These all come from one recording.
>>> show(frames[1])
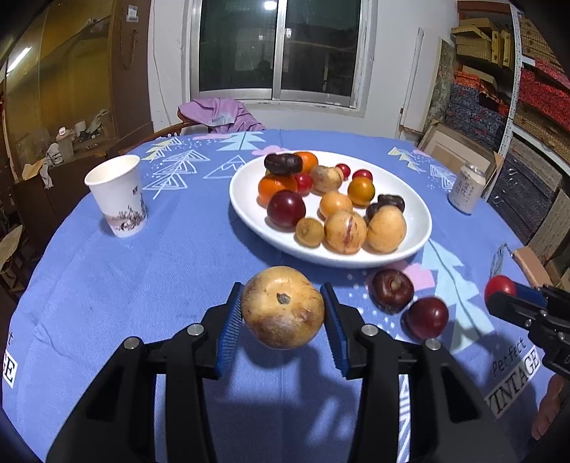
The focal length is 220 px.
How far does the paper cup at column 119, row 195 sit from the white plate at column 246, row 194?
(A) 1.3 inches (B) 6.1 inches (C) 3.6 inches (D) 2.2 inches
(B) 6.1 inches
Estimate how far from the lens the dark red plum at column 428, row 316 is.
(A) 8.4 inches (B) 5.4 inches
(B) 5.4 inches
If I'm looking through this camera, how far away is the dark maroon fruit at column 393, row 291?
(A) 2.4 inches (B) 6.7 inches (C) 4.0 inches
(B) 6.7 inches
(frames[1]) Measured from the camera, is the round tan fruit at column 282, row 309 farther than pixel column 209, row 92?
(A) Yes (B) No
(B) No
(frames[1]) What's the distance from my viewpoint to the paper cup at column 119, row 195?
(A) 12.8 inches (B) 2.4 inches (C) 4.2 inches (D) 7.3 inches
(D) 7.3 inches
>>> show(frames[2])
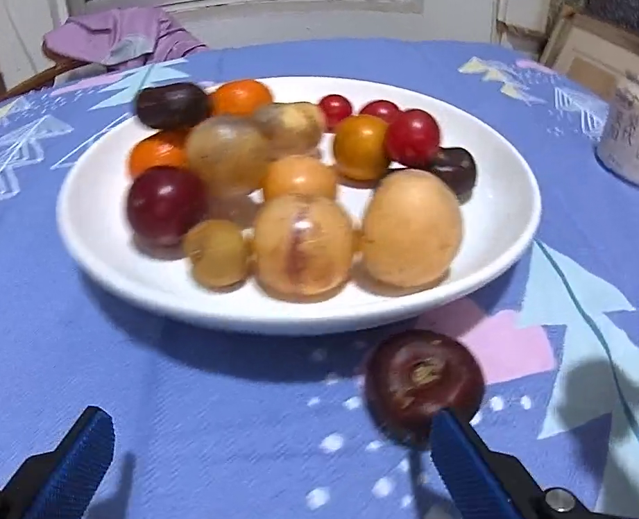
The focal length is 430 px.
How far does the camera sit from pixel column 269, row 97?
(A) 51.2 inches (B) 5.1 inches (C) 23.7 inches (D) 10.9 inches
(D) 10.9 inches
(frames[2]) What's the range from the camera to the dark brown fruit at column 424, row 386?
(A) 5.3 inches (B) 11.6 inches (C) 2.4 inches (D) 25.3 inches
(A) 5.3 inches
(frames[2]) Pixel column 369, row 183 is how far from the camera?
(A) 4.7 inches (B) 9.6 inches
(B) 9.6 inches
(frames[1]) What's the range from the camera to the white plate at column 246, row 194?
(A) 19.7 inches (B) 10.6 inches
(B) 10.6 inches
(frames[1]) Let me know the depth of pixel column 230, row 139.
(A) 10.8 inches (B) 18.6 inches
(B) 18.6 inches
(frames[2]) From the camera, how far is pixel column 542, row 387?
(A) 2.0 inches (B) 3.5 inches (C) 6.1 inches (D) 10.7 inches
(C) 6.1 inches
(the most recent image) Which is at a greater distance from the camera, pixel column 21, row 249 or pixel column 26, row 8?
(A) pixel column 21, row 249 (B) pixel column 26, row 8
(B) pixel column 26, row 8
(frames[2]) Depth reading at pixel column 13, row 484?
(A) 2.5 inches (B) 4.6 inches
(A) 2.5 inches
